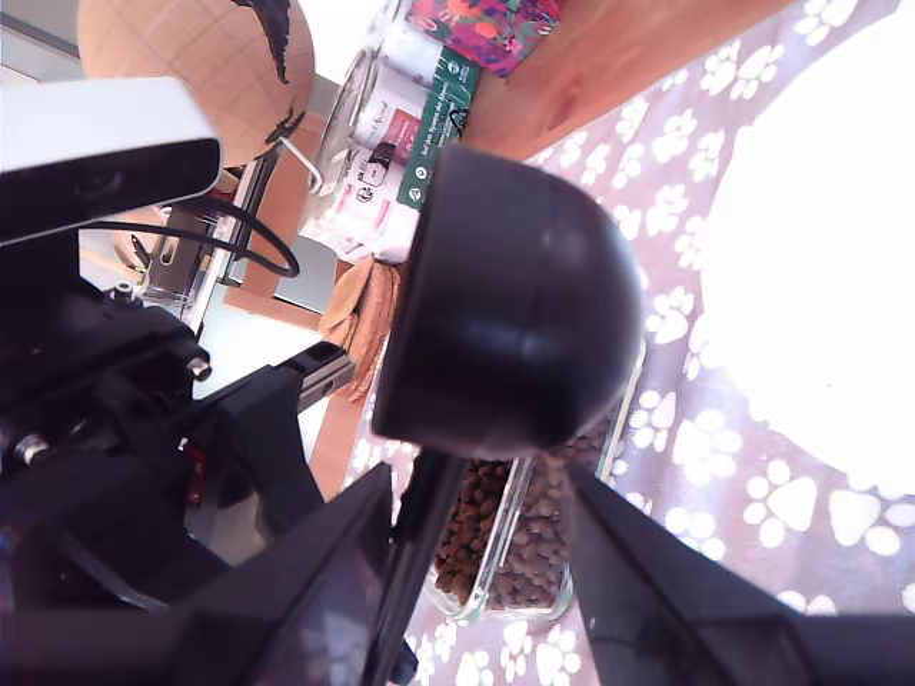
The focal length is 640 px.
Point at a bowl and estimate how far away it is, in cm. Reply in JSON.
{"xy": [829, 257], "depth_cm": 27.4}
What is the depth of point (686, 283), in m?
0.346
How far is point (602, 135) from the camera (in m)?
0.475
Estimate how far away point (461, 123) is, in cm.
77.4
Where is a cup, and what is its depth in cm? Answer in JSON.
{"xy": [508, 300], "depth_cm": 8.1}
